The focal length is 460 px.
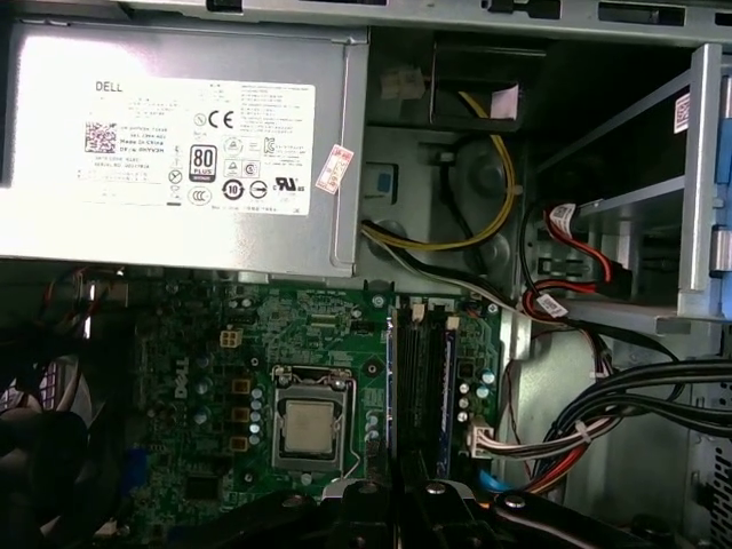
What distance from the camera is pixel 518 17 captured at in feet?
0.448

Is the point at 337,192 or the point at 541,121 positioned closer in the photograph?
the point at 337,192

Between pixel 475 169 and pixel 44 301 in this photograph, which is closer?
pixel 44 301

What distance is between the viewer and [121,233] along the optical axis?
146mm

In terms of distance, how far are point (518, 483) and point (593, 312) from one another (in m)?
0.136

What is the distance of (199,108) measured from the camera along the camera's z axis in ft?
0.477

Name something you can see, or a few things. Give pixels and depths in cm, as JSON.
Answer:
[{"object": "green motherboard", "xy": [182, 343], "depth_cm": 28.8}]

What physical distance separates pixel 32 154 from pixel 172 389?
0.181m

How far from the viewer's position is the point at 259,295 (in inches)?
11.35

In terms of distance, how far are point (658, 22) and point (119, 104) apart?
0.561 ft

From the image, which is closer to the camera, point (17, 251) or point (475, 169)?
point (17, 251)

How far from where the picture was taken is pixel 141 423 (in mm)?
286

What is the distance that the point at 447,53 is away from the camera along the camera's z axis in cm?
14.5

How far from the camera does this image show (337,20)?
0.139 meters

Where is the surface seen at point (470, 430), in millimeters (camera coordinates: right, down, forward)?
(64, 90, 270)

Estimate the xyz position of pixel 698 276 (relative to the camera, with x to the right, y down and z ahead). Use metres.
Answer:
(0.105, -0.001, 0.141)

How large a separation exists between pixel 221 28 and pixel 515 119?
10.0 cm

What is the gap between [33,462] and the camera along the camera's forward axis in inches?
6.93
